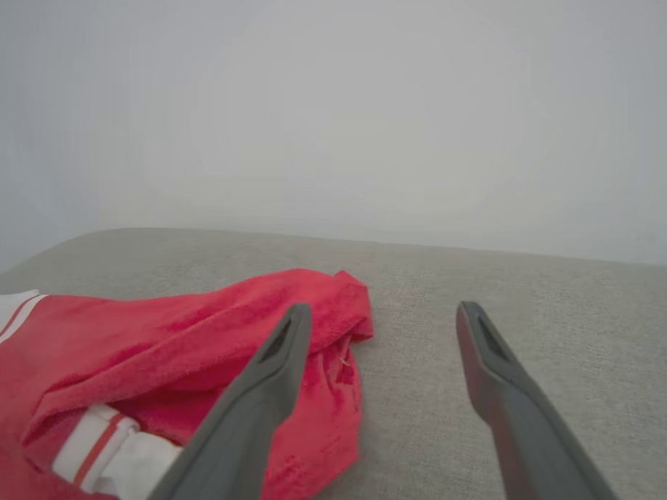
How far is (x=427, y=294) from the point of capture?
12.35 inches

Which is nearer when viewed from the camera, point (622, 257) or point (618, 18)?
point (618, 18)

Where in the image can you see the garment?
(152, 369)

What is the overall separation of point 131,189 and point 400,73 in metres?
0.594

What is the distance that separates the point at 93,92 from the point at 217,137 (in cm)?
25.8

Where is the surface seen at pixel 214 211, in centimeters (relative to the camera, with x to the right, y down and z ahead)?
(-22.4, -7.2, 72.5)

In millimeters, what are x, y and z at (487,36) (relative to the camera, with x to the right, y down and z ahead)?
(184, -255, 426)

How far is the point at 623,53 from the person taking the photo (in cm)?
37.8

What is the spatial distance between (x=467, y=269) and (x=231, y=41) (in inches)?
18.40

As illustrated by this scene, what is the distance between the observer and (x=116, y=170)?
2.554 feet

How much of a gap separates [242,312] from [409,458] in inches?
5.18

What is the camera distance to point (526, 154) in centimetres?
46.5

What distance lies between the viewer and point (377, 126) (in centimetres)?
52.7

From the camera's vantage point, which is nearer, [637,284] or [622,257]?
[637,284]

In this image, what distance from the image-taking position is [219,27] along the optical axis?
1.806ft

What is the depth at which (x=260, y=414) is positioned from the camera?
7.5 cm

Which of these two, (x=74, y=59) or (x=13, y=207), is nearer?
(x=74, y=59)

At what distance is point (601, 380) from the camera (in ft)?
0.678
